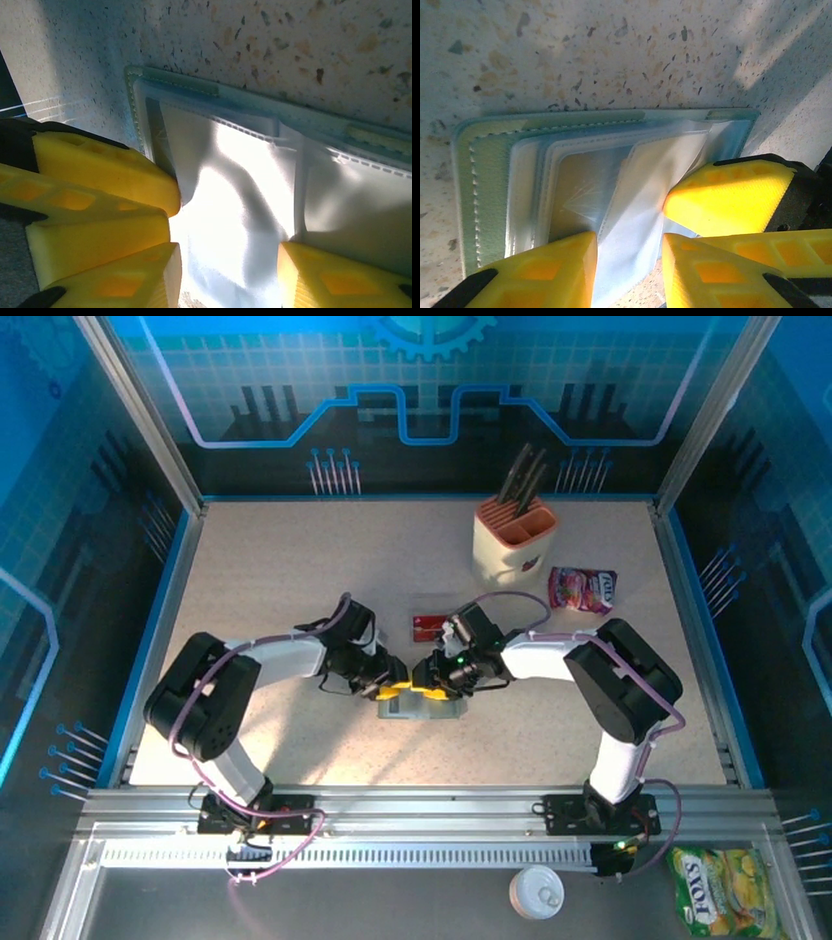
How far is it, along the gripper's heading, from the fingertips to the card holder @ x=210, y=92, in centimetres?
3 cm

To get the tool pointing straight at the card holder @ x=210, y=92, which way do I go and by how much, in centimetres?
1 cm left; 5 cm up

